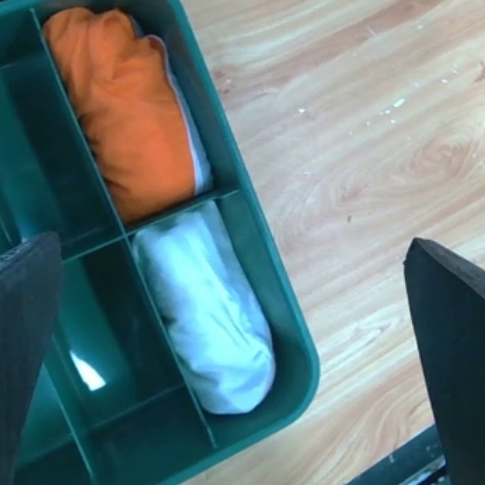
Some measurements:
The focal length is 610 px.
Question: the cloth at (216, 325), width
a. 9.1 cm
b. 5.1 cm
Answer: b

